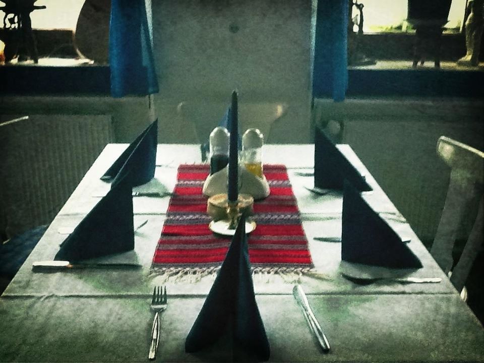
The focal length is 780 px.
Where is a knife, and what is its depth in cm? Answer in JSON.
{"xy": [77, 266], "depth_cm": 169.6}
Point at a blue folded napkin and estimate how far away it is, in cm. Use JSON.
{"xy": [103, 227], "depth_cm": 173.2}
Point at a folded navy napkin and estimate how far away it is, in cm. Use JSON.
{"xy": [370, 236], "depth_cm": 169.5}
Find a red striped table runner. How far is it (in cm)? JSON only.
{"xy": [212, 247], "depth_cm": 176.8}
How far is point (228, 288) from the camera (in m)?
1.472
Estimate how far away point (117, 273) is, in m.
1.671
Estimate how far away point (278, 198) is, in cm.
208.5
